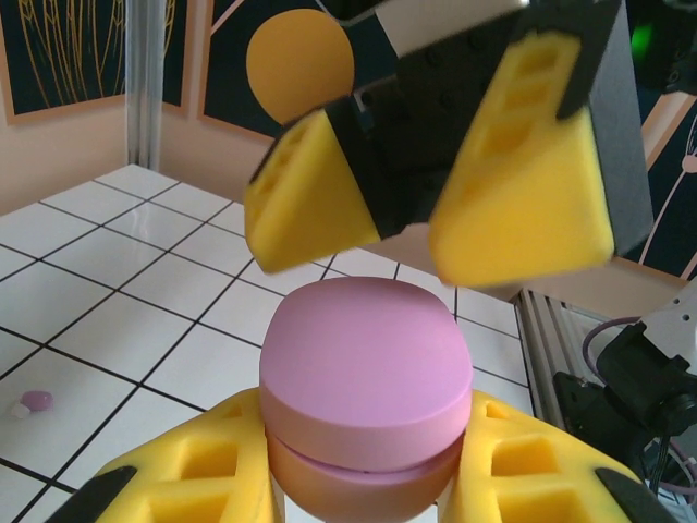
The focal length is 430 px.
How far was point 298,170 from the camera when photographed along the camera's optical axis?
0.149 meters

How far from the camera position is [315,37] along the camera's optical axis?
0.649 meters

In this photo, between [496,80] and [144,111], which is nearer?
[496,80]

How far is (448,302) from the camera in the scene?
654 mm

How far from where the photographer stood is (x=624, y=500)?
0.055 metres

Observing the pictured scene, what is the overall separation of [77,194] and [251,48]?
0.344m

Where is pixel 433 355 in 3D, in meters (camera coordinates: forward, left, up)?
(0.076, -0.016, -0.016)

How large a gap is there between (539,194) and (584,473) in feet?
0.164

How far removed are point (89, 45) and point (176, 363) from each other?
0.488 m

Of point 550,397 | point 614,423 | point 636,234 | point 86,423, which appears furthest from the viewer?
point 550,397

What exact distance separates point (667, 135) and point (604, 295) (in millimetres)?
271

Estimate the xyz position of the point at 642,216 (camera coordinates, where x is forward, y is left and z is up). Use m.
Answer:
(0.107, -0.074, 0.012)

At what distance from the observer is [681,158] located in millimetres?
612

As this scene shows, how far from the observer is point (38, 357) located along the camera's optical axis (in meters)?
0.388

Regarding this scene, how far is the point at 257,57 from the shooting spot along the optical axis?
2.227ft

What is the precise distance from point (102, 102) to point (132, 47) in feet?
0.332

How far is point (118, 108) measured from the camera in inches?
27.76

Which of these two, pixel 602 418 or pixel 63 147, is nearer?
pixel 602 418

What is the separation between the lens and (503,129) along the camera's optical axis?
0.094 meters

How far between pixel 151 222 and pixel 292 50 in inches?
13.31

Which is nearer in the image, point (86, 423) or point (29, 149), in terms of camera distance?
point (86, 423)

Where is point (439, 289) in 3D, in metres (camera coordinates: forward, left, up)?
(0.677, -0.146, -0.040)

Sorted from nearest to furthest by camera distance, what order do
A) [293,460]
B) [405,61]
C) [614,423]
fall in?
[293,460]
[405,61]
[614,423]
